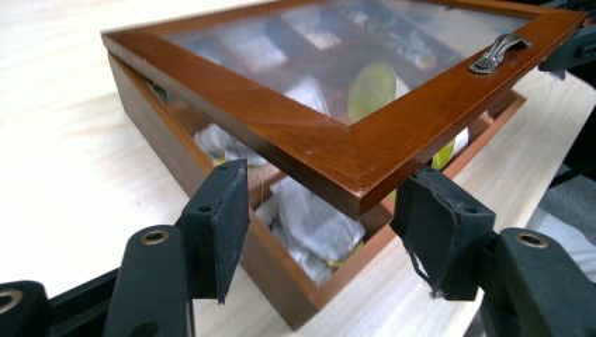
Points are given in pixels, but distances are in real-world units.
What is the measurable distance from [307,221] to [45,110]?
0.20 meters

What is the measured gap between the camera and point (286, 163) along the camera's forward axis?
0.09 m

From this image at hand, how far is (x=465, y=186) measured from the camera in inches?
9.91

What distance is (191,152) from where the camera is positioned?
6.11 inches

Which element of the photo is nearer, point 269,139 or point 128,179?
point 269,139

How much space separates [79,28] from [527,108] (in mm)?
471

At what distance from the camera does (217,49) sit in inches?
7.87

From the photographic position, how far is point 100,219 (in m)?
0.17

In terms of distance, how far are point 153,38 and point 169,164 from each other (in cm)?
7.7

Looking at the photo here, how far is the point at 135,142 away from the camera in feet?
0.69

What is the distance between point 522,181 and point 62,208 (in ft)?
1.15

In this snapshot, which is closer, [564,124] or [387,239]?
[387,239]

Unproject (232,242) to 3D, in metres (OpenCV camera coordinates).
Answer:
(-0.018, 0.020, 0.084)

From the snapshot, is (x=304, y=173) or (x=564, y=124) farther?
(x=564, y=124)

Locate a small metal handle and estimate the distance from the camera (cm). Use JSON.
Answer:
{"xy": [498, 54], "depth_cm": 15.2}

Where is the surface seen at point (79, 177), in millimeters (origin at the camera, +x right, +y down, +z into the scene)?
(-135, 5, 187)

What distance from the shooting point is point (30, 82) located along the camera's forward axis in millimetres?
223

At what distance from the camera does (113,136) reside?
21.0 centimetres
